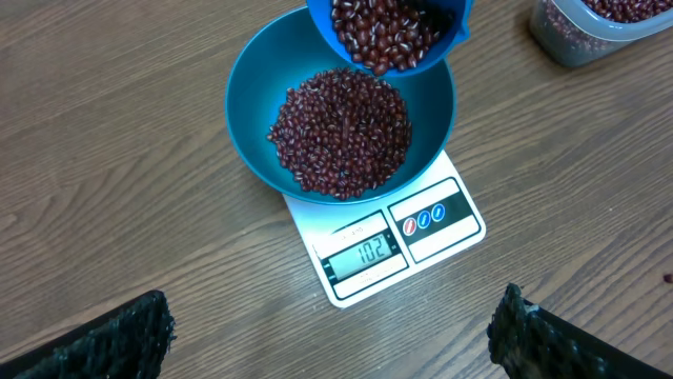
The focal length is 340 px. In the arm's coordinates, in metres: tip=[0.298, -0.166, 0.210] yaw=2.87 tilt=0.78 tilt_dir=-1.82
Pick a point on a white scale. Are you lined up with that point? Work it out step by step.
White scale: pixel (374, 241)
Going straight down, the gripper lands at: (342, 307)
Error right in the image: about 0.028 m
Error up in the image: about 0.055 m
Image right, in the arm's axes = (cos(yaw), sin(yaw)) = (cos(2.87), sin(2.87)) = (-0.963, 0.268)
Image up, in the arm's axes = (-sin(yaw), cos(yaw)) = (-0.268, -0.963)
Move = error right * image right + error up * image up = 0.028 * (-0.963, 0.268) + 0.055 * (-0.268, -0.963) = (-0.042, -0.045) m
New position = tip + move = (0.298, -0.166) + (-0.042, -0.045) = (0.256, -0.211) m
Length of the move = sqrt((-0.042)^2 + (-0.045)^2) = 0.062 m
Lined up (within 0.02 m)? 0.062 >= 0.02, so no
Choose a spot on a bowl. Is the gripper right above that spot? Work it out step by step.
Bowl: pixel (286, 53)
Going straight down, the gripper lands at: (342, 307)
Error right in the image: about -0.048 m
Error up in the image: about 0.206 m
Image right, in the arm's axes = (cos(yaw), sin(yaw)) = (cos(2.87), sin(2.87)) = (-0.963, 0.268)
Image up, in the arm's axes = (-sin(yaw), cos(yaw)) = (-0.268, -0.963)
Move = error right * image right + error up * image up = -0.048 * (-0.963, 0.268) + 0.206 * (-0.268, -0.963) = (-0.009, -0.211) m
New position = tip + move = (0.298, -0.166) + (-0.009, -0.211) = (0.289, -0.377) m
Length of the move = sqrt((-0.009)^2 + (-0.211)^2) = 0.211 m
Lined up (within 0.02 m)? 0.211 >= 0.02, so no
